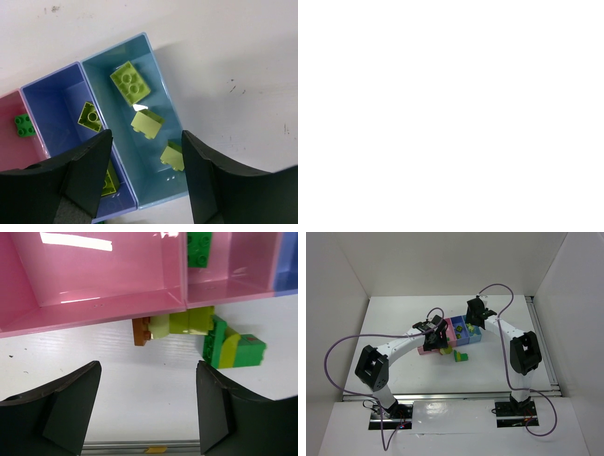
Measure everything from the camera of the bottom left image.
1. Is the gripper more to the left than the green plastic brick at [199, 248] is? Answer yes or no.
Yes
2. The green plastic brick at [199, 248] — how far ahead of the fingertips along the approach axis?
10.1 centimeters in the pointing direction.
